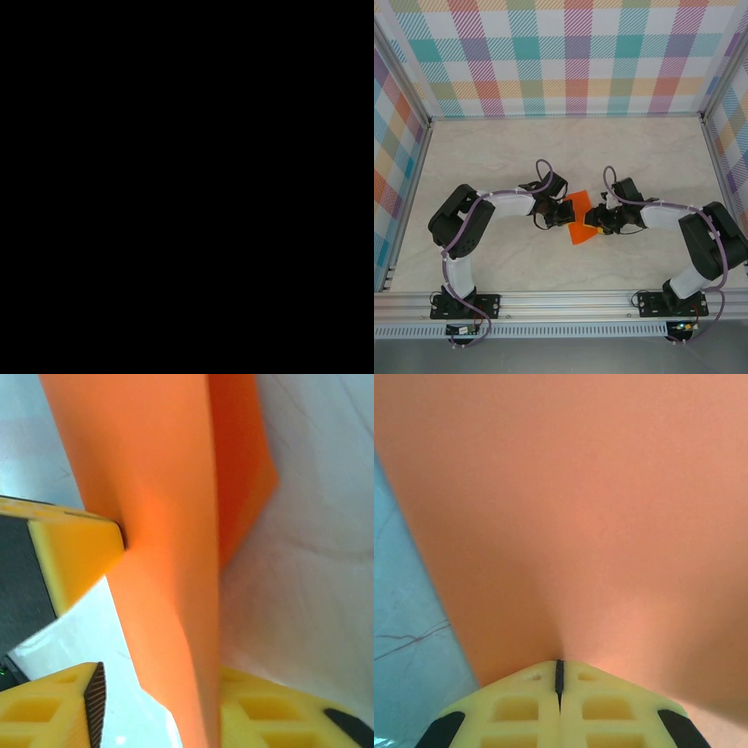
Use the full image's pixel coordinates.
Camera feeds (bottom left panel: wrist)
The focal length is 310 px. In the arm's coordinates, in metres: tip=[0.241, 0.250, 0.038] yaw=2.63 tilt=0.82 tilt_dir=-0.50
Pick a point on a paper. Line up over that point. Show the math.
Paper: at (155, 491)
Where the gripper would land: (204, 636)
Error right in the picture ≈ -0.025 m
Error up in the picture ≈ 0.048 m
Picture right, in the arm's axes = (cos(yaw), sin(yaw)) = (cos(2.63), sin(2.63)) = (-0.872, 0.490)
Picture up, in the arm's axes = (-sin(yaw), cos(yaw)) = (-0.490, -0.872)
Move = error right × picture right + error up × picture up = -0.025 × (-0.872, 0.490) + 0.048 × (-0.490, -0.872) = (-0.002, -0.054) m
Target = tip + move = (0.241, 0.250) + (-0.002, -0.054) = (0.239, 0.196) m
Distance to move = √((-0.002)² + (-0.054)²) = 0.054 m
Lined up before moving (within 0.02 m)? 0.054 ≥ 0.02, so no
